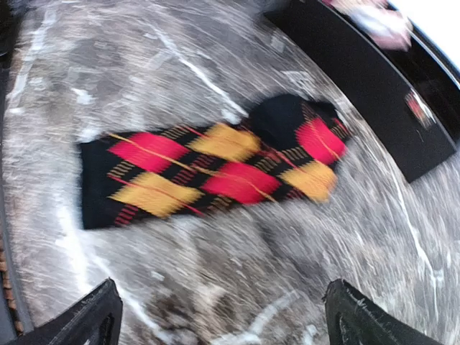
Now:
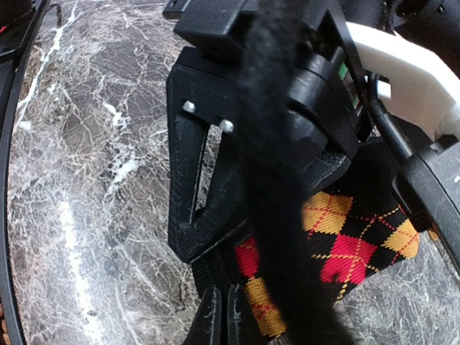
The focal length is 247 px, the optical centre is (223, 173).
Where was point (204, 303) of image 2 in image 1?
on the gripper
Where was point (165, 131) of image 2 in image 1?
[115, 103]
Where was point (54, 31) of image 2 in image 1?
[32, 35]
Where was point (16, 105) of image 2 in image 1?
[5, 97]
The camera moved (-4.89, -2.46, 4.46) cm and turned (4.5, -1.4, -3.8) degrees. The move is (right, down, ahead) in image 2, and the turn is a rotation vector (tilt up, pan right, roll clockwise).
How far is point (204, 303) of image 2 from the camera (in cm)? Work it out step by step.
Same point in image 1: it moves with the camera, so can't triangulate
Depth: about 7.8 cm
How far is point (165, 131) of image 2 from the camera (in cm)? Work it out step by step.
Same point in image 1: (115, 103)
Lens distortion: too large to triangulate
Depth: about 16.2 cm
